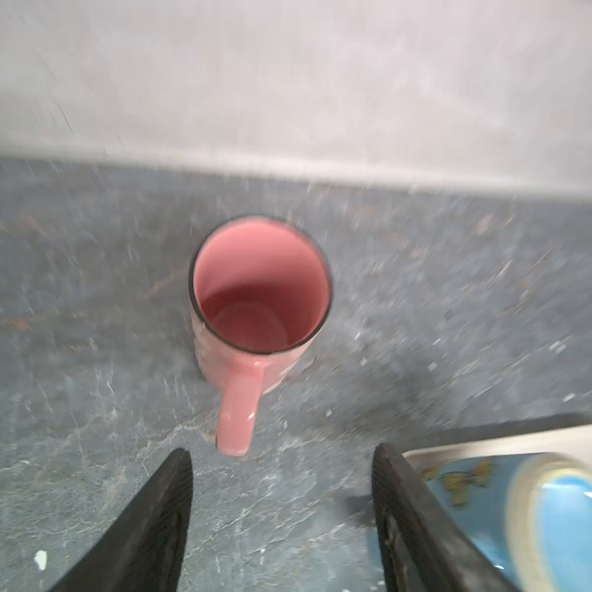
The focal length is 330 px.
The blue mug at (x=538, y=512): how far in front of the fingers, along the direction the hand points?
The blue mug at (x=538, y=512) is 3.7cm ahead.
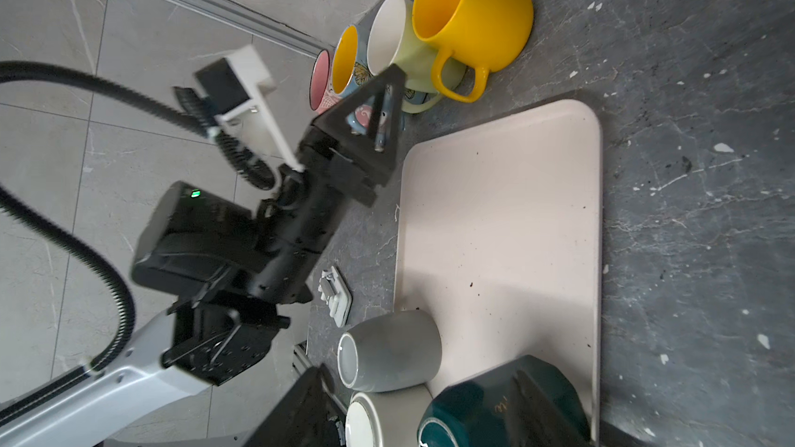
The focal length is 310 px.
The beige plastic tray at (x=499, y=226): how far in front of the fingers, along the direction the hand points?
The beige plastic tray at (x=499, y=226) is 21.6cm ahead.
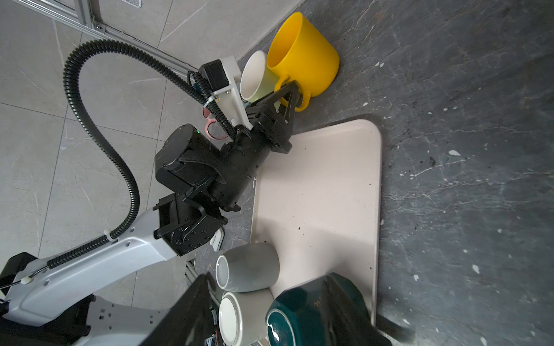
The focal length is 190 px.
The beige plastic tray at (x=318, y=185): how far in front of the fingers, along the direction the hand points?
The beige plastic tray at (x=318, y=185) is 22.3cm ahead.
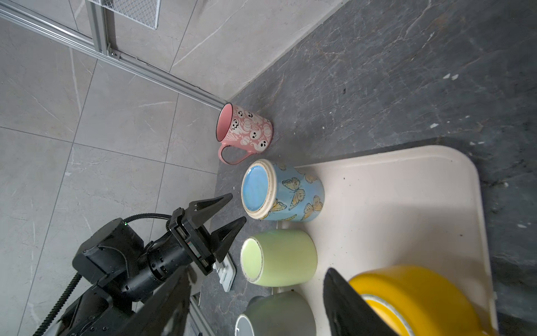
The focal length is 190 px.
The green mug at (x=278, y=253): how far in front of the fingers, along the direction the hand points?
The green mug at (x=278, y=253) is 12.6cm ahead.
